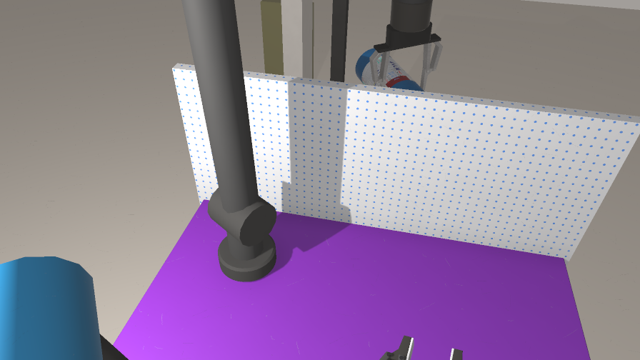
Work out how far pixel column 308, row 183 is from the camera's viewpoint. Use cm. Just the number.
85.5
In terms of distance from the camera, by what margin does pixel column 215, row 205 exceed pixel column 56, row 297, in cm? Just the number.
47.1
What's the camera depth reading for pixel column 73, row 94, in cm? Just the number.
256.8
